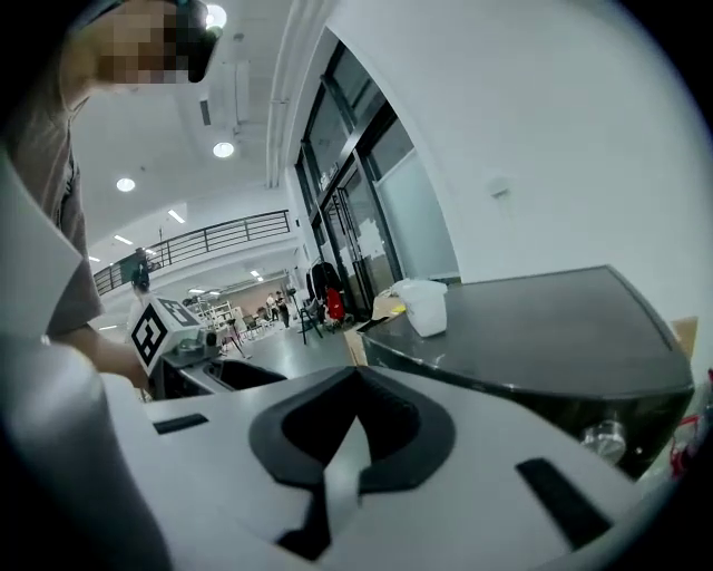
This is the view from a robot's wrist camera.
Query: Need the farther of the surface at [363, 244] and the surface at [295, 156] from the camera.
Result: The surface at [295, 156].
Query: How far apart, point to point, are the surface at [222, 151] and the surface at [449, 250]?
Result: 542 centimetres.
Query: checking depth order, the surface at [222, 151] or the surface at [449, 250] nearer the camera?
Result: The surface at [449, 250].
Query: What's the range from the camera to the surface at [401, 264]?
Result: 197 centimetres.
Query: What distance is the surface at [296, 136] from the camera at?
Result: 313 centimetres.
Query: In this photo, does the surface at [263, 351] lie less than 200 centimetres from the point the shot was taken from? (Y/N)
Result: N.
